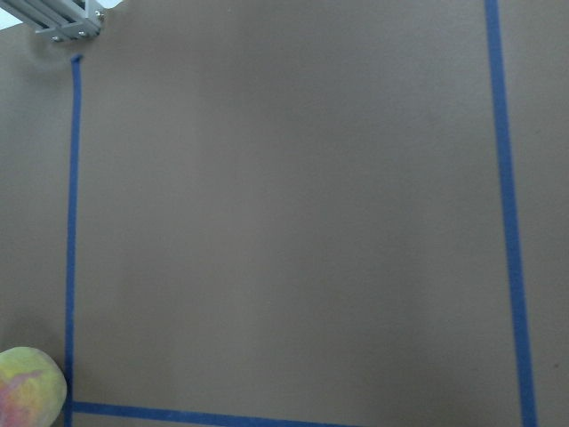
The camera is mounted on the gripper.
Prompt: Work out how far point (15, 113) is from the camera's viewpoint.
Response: 449 mm.

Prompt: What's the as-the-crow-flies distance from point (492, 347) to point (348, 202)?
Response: It comes to 153 mm.

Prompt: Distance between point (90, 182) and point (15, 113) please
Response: Just about 133 mm.

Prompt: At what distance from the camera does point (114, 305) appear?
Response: About 389 mm from the camera.

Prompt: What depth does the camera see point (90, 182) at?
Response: I'd say 412 mm.

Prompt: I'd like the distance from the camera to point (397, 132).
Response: It's about 340 mm away.

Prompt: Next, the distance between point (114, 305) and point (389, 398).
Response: It comes to 260 mm.

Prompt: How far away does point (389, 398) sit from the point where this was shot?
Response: Around 318 mm.

